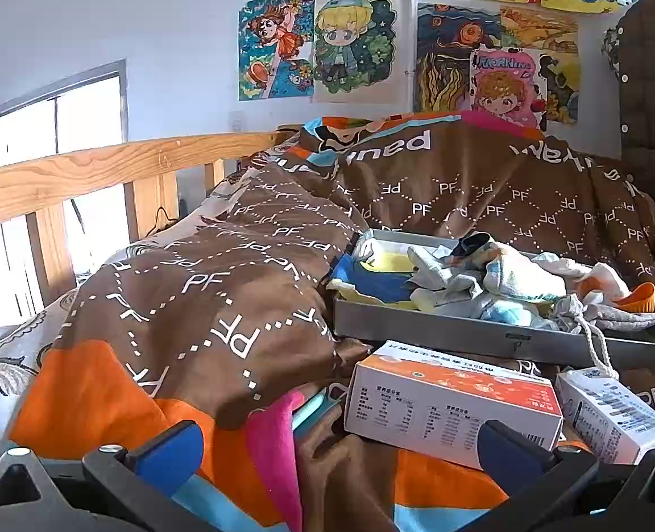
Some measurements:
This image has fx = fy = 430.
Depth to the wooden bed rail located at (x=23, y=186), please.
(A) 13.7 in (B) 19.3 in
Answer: (A)
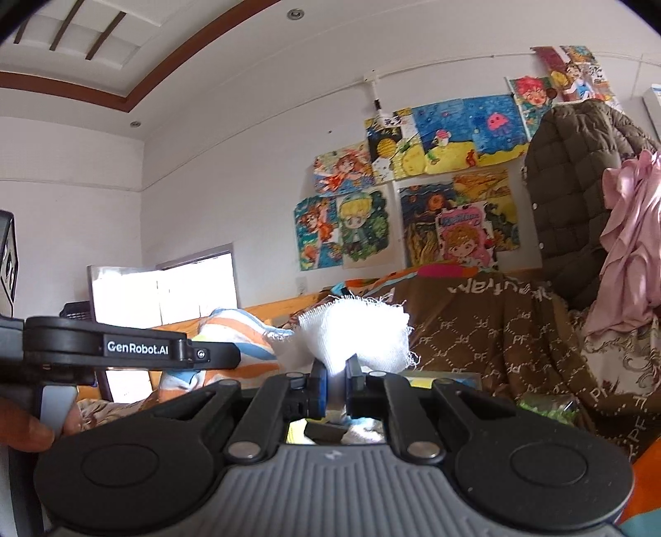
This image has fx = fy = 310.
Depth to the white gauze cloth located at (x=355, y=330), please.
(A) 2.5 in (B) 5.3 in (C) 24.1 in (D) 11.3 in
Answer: (B)
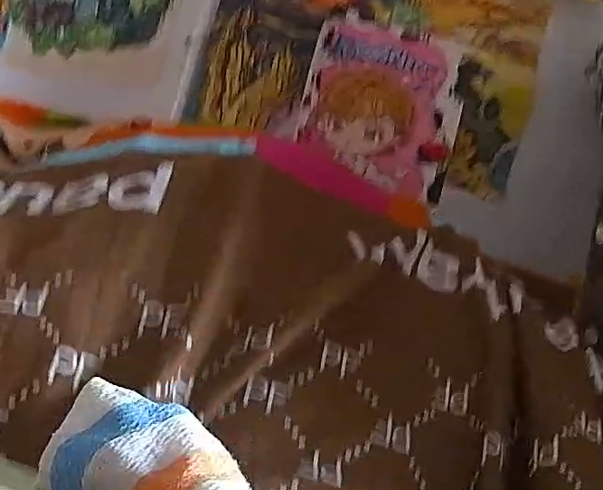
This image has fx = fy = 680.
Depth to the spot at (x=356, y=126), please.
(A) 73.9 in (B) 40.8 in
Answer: (B)
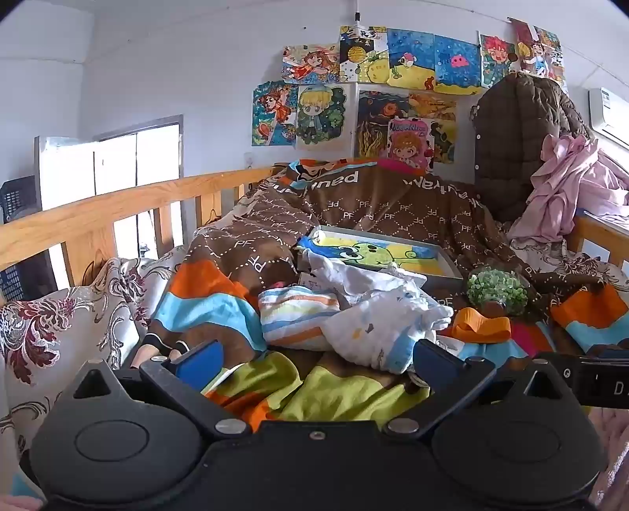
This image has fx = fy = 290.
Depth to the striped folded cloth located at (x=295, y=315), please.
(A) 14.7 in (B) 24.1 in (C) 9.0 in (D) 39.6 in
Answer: (A)
